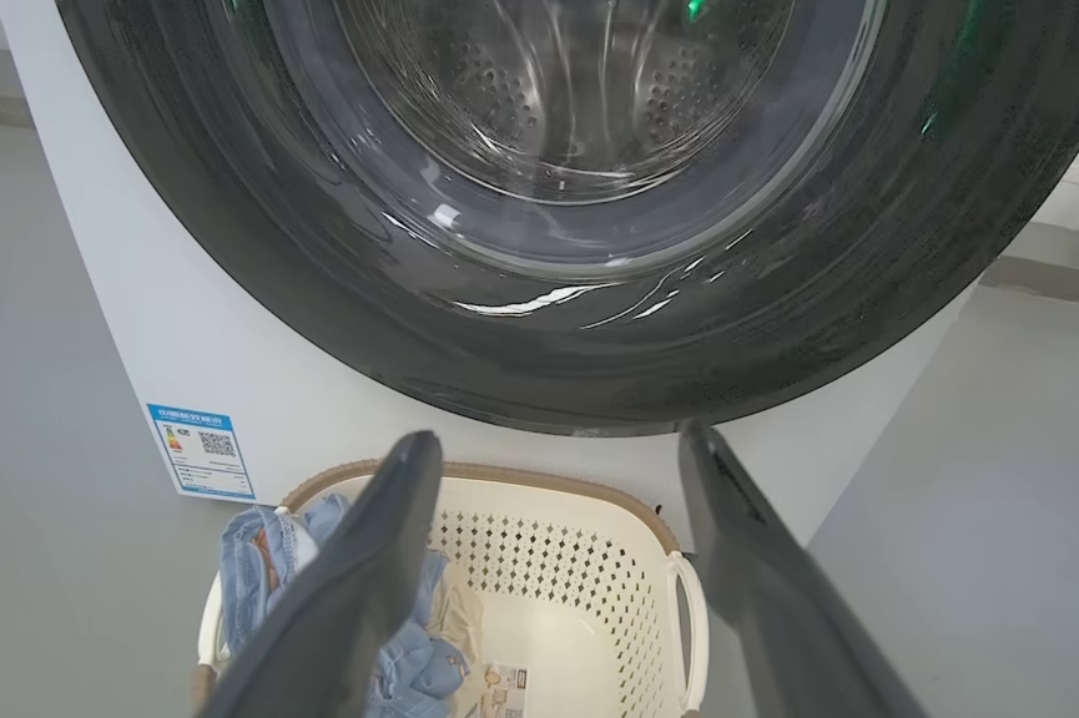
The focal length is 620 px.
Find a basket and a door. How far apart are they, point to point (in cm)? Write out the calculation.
Basket: pixel (579, 526), depth ~ 47.7 cm
Door: pixel (280, 277), depth ~ 35.9 cm
Offset in the image plane ~ 25.4 cm
Depth offset = 47.7 - 35.9 = 11.8 cm
Distance = sqrt(offset in the image plane**2 + depth offset**2) = sqrt(25.4**2 + 11.8**2) = 28.0 cm
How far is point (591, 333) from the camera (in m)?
0.373
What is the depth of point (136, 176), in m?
0.347
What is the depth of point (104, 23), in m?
0.279
